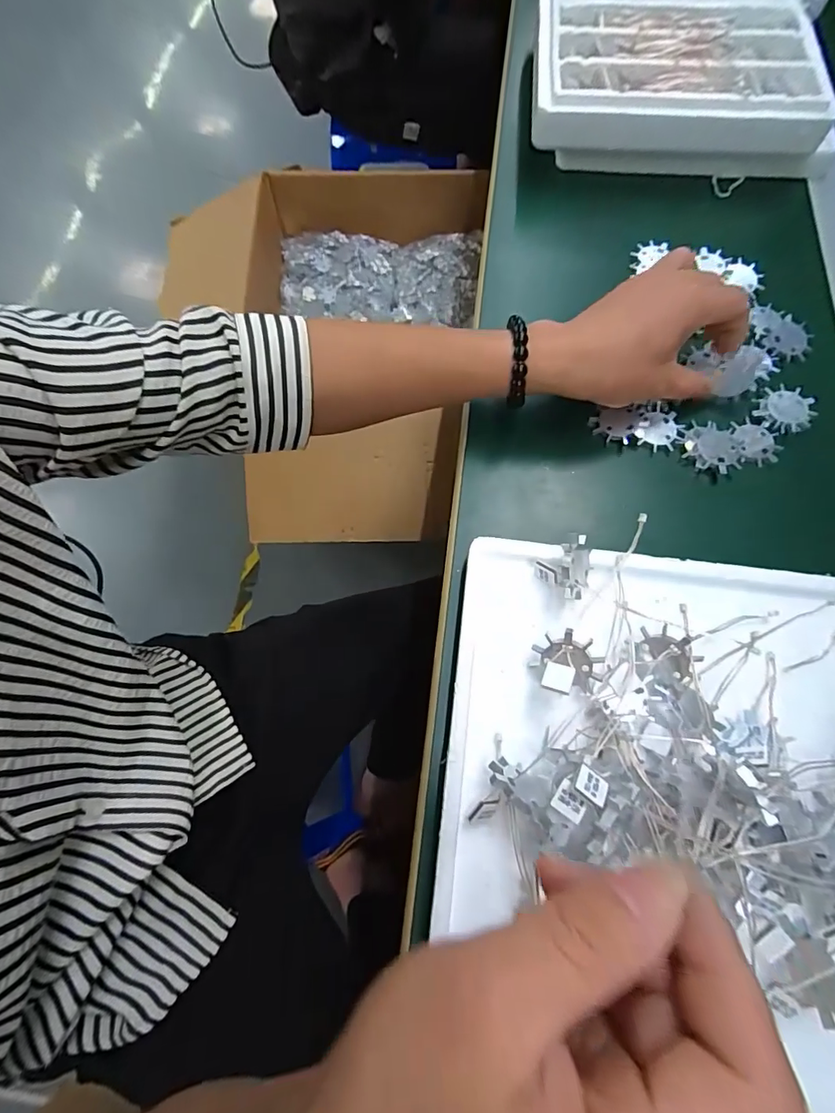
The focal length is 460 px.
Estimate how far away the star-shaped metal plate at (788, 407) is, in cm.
35.0
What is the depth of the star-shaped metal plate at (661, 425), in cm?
35.0
